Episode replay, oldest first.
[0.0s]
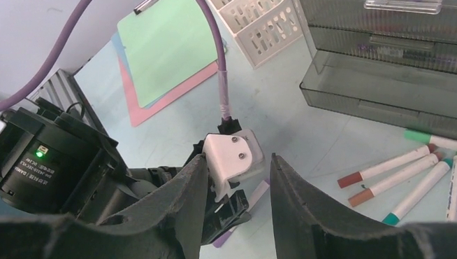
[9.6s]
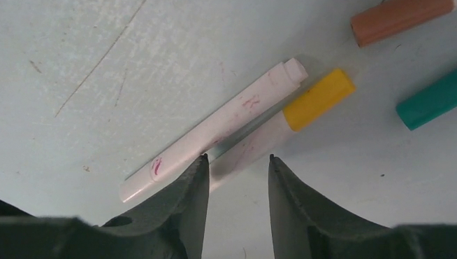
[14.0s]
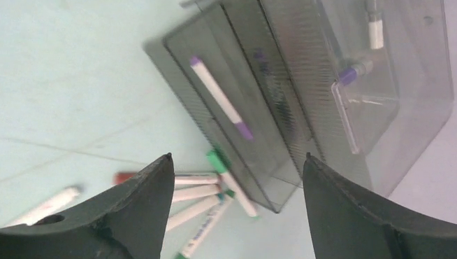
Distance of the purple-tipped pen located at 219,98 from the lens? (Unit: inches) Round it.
Approx. 13 in.
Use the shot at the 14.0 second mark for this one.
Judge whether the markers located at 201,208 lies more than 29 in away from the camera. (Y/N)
N.
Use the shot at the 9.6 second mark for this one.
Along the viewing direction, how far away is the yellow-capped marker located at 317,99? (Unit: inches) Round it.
Approx. 5 in.
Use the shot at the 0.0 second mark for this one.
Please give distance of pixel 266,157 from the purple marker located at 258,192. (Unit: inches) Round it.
Approx. 2 in.
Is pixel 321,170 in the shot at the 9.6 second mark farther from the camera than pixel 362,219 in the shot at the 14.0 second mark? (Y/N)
Y.
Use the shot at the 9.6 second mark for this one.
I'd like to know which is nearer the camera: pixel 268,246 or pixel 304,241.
Pixel 304,241.
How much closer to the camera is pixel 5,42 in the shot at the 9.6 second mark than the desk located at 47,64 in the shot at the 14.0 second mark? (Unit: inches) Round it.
5 in.
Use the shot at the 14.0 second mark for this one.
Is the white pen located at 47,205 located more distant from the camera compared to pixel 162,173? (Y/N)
Y.
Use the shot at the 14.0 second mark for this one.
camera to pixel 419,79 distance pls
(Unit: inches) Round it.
Approx. 14 in.
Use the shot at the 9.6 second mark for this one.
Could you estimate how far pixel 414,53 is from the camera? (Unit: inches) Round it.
Approx. 5 in.
